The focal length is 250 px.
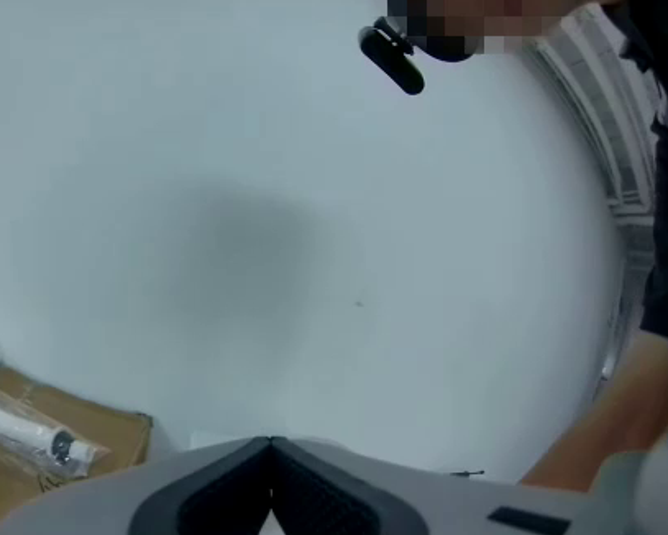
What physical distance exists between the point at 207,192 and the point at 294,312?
31.2 centimetres

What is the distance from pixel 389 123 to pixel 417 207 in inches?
8.98

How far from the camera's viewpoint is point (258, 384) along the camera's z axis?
487 mm

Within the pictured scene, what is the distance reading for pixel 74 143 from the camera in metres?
0.336

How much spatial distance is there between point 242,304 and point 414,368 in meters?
0.507

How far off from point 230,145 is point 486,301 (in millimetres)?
860

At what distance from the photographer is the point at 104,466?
0.654 ft

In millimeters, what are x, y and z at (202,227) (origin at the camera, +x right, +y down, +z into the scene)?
(-254, -89, 451)

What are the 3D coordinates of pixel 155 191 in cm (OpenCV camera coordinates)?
(-34.2, -17.1, 41.3)

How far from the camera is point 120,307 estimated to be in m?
0.370

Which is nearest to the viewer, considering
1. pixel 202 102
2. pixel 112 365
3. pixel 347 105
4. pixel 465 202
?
pixel 112 365

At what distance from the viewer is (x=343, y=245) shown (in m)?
0.580

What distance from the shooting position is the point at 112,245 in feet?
1.214

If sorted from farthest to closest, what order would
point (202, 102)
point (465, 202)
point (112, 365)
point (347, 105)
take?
point (465, 202), point (347, 105), point (202, 102), point (112, 365)

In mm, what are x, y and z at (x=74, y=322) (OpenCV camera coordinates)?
(-520, 89, 320)

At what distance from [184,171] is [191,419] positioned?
1.783 feet

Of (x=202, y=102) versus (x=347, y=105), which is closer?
(x=202, y=102)

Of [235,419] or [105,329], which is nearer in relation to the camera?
[105,329]

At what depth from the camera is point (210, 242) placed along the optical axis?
457 mm

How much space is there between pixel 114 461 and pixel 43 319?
0.349 meters

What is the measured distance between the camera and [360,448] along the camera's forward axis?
60.7cm

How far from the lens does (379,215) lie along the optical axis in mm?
623

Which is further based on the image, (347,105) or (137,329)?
(347,105)
